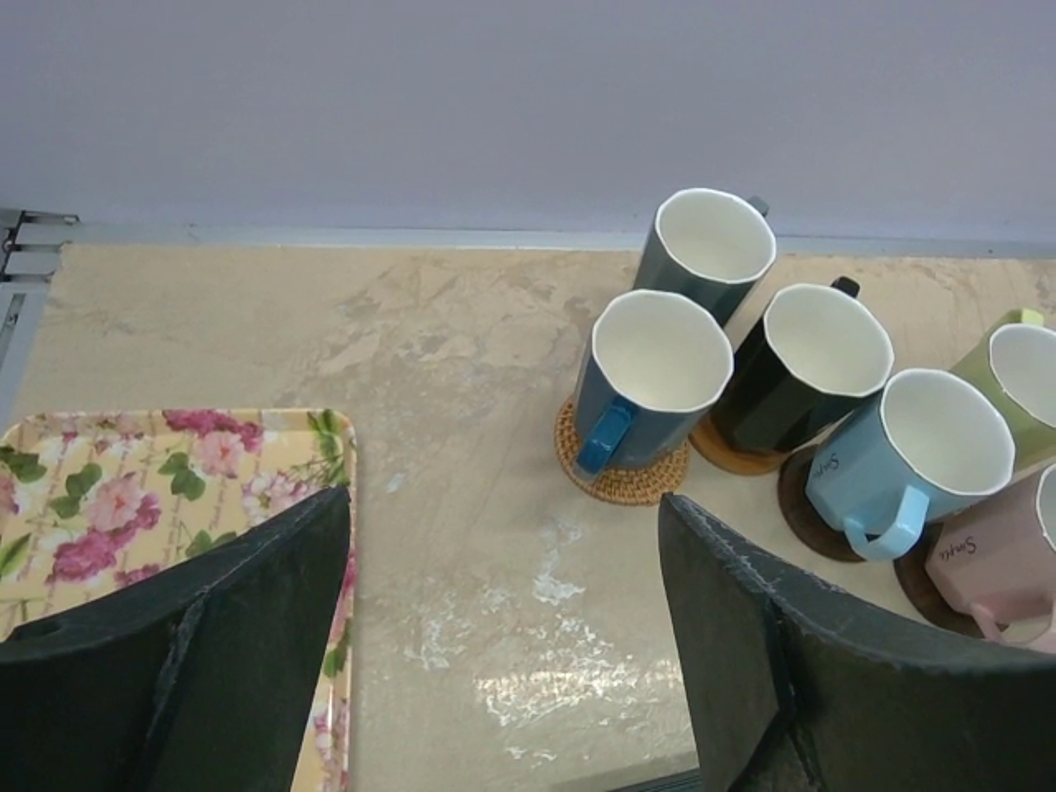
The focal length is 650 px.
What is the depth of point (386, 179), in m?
0.517
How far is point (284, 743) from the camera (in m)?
0.110
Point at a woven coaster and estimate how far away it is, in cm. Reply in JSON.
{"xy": [621, 485], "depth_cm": 44.6}
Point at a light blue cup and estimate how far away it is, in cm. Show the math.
Position in the image: (926, 449)
Endpoints: (842, 532), (985, 397)
Apparent span = sqrt((985 - 842)**2 + (532 - 397)**2) = 197 px
Real span ~ 11.7 cm
Distance from the camera = focal length * real span / apparent span = 650 * 11.7 / 197 = 38.6 cm
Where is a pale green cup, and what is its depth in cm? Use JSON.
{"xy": [1010, 363], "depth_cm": 42.3}
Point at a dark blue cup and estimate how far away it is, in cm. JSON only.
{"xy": [657, 362], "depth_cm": 37.3}
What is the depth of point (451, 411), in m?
0.461
